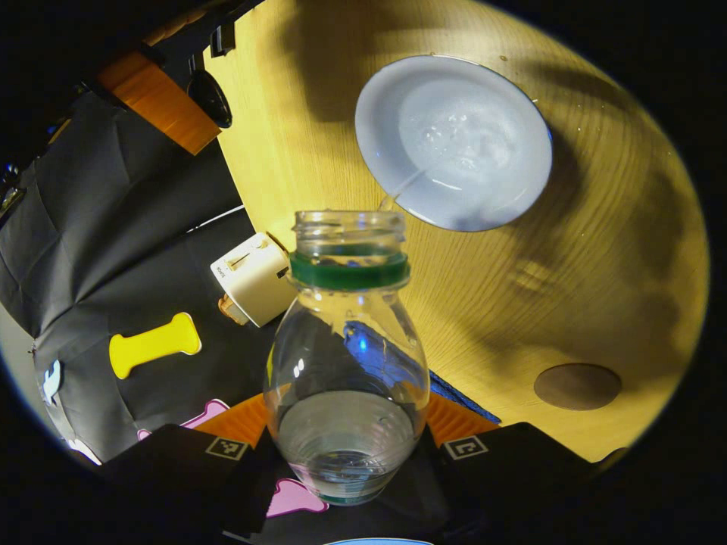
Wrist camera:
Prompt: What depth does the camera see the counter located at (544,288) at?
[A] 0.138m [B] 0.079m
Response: A

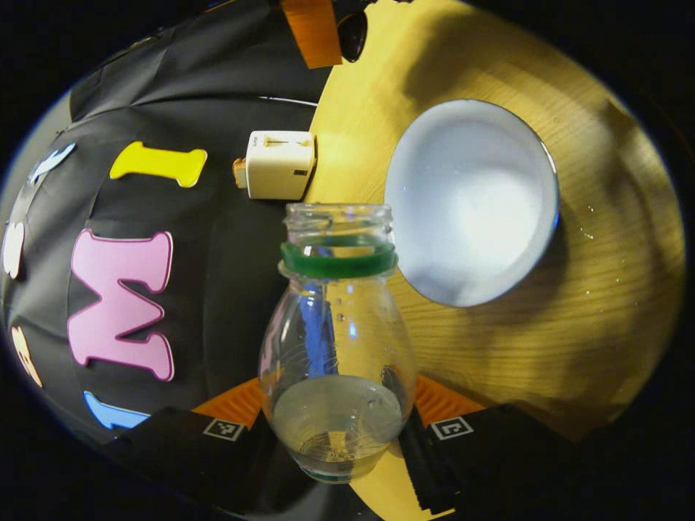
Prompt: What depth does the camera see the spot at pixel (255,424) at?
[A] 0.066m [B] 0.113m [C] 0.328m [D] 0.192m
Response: A

